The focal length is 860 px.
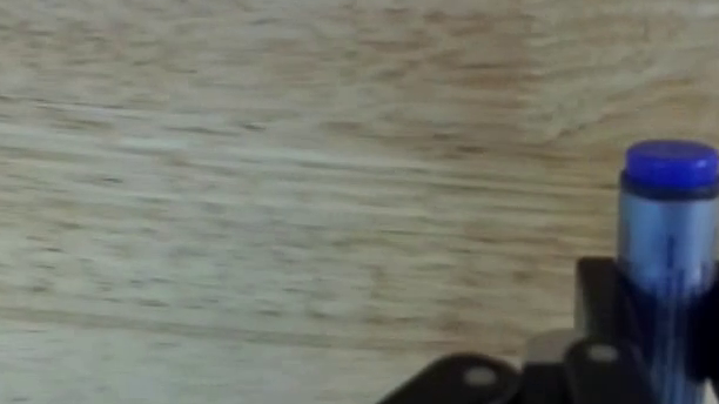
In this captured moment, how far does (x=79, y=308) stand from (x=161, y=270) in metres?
0.025

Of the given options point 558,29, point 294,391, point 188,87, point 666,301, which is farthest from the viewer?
point 294,391

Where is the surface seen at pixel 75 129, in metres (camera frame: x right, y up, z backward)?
(-0.065, 0.017, -0.217)

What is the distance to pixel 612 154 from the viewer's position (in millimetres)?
194

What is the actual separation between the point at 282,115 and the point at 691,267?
10.1 centimetres

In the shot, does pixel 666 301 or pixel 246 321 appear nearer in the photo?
pixel 666 301

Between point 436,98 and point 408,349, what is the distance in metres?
0.067

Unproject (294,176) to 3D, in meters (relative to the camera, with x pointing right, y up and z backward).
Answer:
(-0.015, 0.006, -0.211)

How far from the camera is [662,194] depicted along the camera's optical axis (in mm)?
146

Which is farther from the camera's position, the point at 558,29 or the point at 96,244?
the point at 96,244

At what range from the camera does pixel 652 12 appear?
181mm

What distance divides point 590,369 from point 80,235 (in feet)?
0.485

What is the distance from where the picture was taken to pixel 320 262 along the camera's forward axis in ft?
0.714

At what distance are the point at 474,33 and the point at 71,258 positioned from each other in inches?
4.55

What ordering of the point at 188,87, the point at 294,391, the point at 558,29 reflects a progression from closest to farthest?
the point at 558,29, the point at 188,87, the point at 294,391

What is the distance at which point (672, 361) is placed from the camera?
15.2cm

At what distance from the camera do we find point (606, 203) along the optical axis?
0.198 metres

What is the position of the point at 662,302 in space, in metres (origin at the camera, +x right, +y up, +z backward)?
(0.055, -0.018, -0.150)

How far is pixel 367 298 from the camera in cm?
21.9

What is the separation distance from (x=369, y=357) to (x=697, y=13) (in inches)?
4.61

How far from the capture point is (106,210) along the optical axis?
0.223 meters

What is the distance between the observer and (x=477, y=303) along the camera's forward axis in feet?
0.701

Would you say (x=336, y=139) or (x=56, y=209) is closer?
(x=336, y=139)
